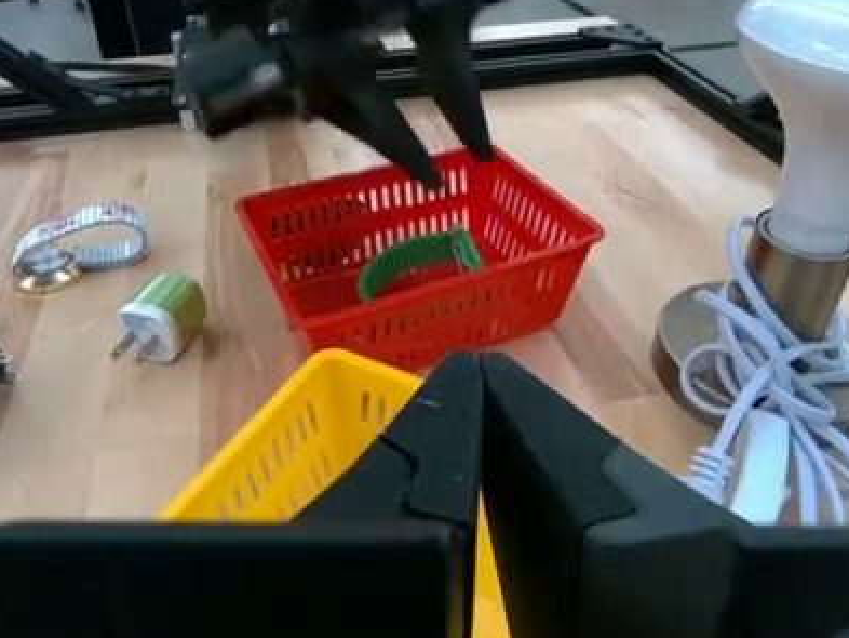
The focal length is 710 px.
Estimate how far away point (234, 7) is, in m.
0.55
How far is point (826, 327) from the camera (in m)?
0.30
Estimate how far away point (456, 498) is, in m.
0.06
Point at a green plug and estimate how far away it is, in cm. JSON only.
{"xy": [160, 319], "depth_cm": 33.0}
